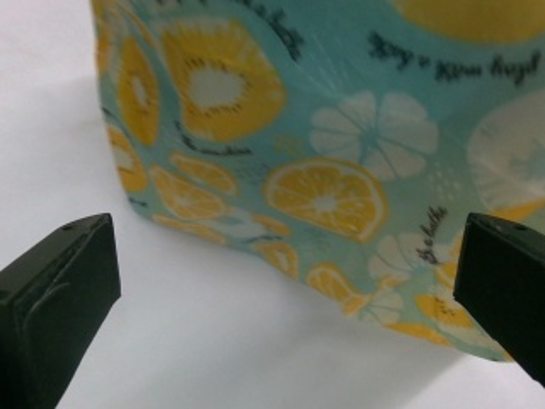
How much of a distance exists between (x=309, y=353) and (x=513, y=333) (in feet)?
0.688

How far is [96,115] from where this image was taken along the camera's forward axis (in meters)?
0.275

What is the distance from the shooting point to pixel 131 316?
241mm

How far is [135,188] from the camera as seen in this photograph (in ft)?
0.743

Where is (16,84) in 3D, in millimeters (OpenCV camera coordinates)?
(-192, -90, 263)

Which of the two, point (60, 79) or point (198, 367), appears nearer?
point (198, 367)

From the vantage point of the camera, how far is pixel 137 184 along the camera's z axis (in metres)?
0.222

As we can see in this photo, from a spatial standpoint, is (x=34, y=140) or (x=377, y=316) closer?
(x=377, y=316)

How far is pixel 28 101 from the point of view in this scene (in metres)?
0.262

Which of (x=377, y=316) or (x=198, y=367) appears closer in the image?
(x=377, y=316)

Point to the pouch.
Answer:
(332,145)

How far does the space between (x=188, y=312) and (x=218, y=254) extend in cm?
4.6

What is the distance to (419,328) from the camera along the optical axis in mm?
215

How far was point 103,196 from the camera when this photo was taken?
0.259m

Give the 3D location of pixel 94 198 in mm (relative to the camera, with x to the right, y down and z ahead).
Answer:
(-127, -4, 257)

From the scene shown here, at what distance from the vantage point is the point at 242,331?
26.1 cm

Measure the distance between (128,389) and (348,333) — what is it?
0.161m

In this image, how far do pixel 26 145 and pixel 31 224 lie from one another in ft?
0.193
